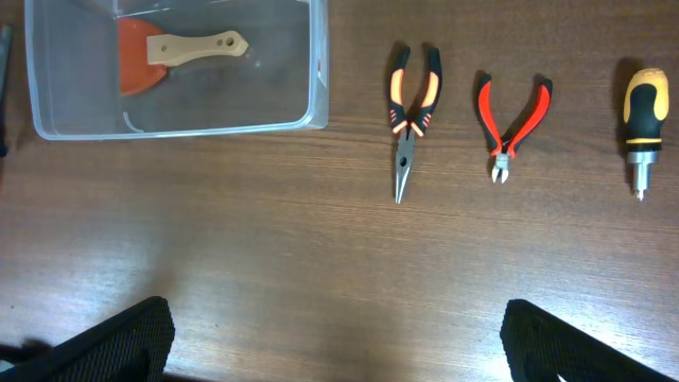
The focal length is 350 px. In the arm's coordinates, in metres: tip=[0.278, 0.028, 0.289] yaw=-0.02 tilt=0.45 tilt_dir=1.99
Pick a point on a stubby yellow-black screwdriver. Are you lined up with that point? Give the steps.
Stubby yellow-black screwdriver: pixel (642, 113)
Spot straight below the gripper: (391, 214)
Offset right in the image ≈ 0.228 m
Offset up in the image ≈ 0.103 m
Image right, in the arm's axes = (cos(yaw), sin(yaw)) = (cos(-0.02), sin(-0.02)) = (1.000, -0.020)
Image up, in the arm's axes = (-sin(yaw), cos(yaw)) = (0.020, 1.000)
Move = offset right × image right + offset up × image up = 0.228 × (1.000, -0.020) + 0.103 × (0.020, 1.000) = (0.230, 0.098) m
Goal = tip + move = (0.278, 0.028) + (0.230, 0.098) = (0.508, 0.126) m
Distance to move = √(0.230² + 0.098²) = 0.250 m
Lined up (within 0.02 m)? 0.250 ≥ 0.02, so no
